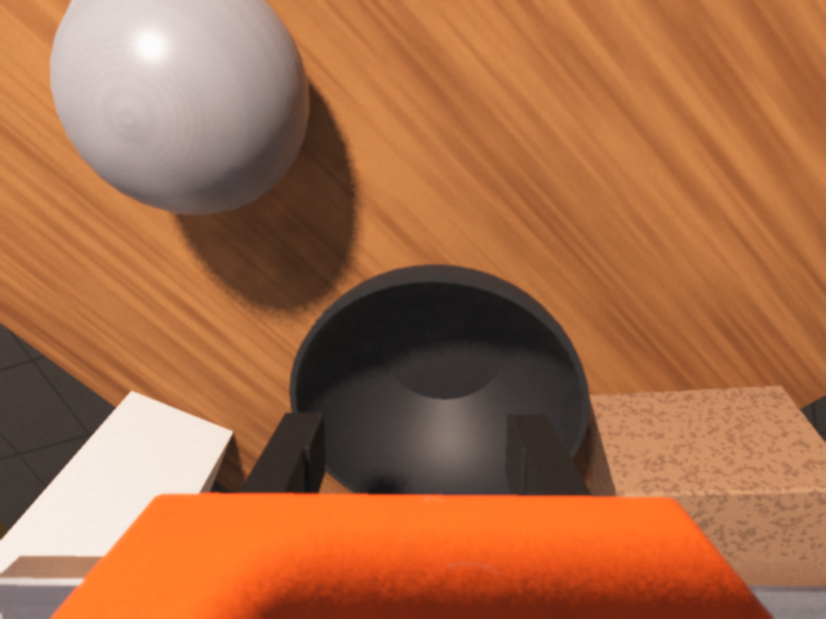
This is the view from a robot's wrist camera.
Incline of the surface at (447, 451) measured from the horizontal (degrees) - 52°
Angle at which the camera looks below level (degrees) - 61°
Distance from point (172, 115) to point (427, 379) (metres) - 0.118m
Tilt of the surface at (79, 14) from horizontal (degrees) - 49°
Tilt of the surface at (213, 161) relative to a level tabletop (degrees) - 37°
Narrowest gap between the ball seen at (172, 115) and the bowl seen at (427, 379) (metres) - 0.033m
